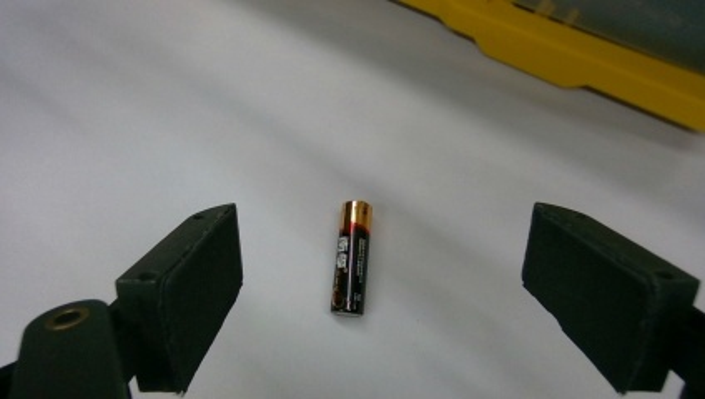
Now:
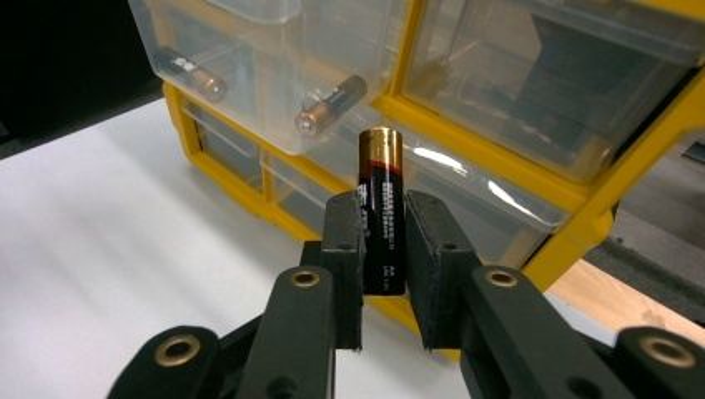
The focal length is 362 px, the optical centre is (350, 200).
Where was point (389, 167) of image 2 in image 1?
moved
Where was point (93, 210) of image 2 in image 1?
[42, 0]
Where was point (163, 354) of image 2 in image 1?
on the gripper
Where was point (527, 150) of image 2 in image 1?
out of view
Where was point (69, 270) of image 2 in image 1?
[24, 84]
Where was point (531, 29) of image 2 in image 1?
out of view
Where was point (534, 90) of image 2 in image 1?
out of view
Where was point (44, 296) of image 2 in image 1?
out of view
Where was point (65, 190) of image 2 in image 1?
out of view
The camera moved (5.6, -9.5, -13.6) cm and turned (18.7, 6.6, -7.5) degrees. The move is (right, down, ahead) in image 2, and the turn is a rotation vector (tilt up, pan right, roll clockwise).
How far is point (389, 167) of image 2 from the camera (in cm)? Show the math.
Same point in image 1: it moved, so can't triangulate
Depth ≈ 12.0 cm
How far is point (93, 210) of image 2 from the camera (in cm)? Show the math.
Same point in image 1: (42, 0)
Lens distortion: small
Corrected for the turn = (42, 0) rotated by (-18.7, -6.6, 7.5) degrees = (34, 85)
Shift in y = 85 - 210 = -125 px
Pixels from centre = 85 - 200 = -115 px
Depth = (focal length * move down - pixels from centre * move ahead) / shift = (362 * (-9.5) - (-115) * (-13.6)) / (-125) = (-3439 - 1564) / (-125) = -5003 / (-125) = 40.0 cm
